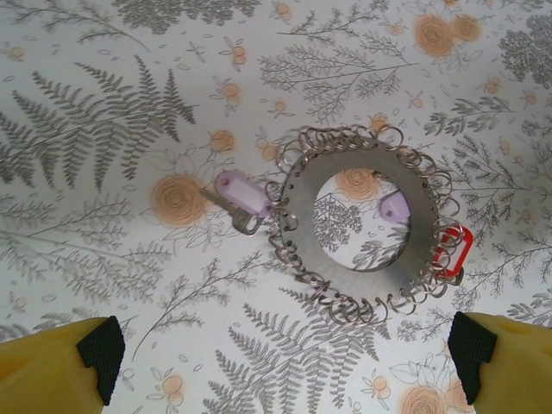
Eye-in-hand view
**If I exchange the positions of the lilac tag near [233, 185] and the red tag near [462, 249], which way does the red tag near [462, 249] travel in this photo, right or left?**
left

**Suppose a toss meant for the red tag near [462, 249] hit the lilac tag near [233, 185] instead. Did it go wide to the right or left of the target, as seen by the camera?**
left

**Suppose the lilac-tagged key near [393, 209] were carried across to the other side of the gripper. Would the gripper then be to the left of it, as the camera sees it?**
no

**Viewed in portrait after a clockwise quarter-turn, does the lilac-tagged key near [393, 209] lie toward the bottom or top?**
bottom

